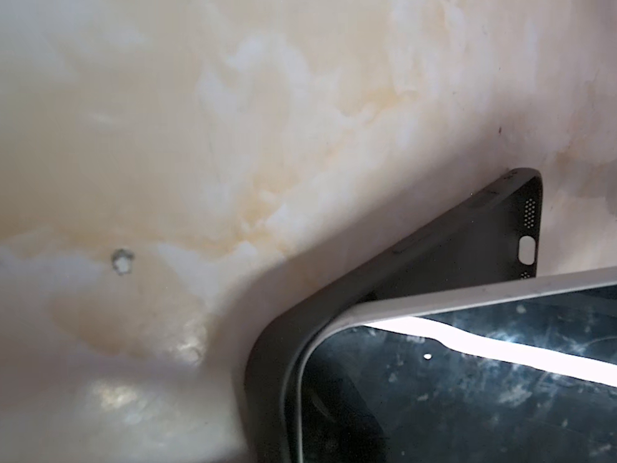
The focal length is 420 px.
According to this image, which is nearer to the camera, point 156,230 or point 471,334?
point 156,230

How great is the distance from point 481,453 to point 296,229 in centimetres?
7.1

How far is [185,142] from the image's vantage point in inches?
2.79

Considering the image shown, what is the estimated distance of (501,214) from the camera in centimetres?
15.0

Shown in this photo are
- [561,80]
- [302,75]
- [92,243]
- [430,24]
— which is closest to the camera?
[92,243]

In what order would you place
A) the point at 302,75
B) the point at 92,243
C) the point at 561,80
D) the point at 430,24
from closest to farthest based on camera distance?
1. the point at 92,243
2. the point at 302,75
3. the point at 430,24
4. the point at 561,80

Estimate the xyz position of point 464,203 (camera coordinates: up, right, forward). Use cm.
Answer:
(0.8, 5.3, 14.1)

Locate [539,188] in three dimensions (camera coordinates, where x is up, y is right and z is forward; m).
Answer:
(0.016, 0.095, 0.168)

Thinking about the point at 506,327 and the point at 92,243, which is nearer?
the point at 92,243

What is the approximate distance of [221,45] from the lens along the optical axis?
7.3 centimetres

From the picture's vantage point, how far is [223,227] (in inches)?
3.06

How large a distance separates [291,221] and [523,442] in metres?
0.082

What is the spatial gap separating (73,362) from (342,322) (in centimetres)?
4.6

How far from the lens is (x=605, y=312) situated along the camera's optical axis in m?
0.101

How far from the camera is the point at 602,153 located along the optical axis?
0.271 m

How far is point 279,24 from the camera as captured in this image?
0.080 meters

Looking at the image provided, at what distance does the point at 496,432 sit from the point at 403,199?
6.2cm

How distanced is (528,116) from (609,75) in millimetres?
123

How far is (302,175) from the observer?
0.294 ft

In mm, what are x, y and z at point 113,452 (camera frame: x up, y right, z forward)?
(-35, -33, 68)

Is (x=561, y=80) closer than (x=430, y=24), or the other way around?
(x=430, y=24)

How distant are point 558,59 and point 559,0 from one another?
21 mm

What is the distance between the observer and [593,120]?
9.44 inches
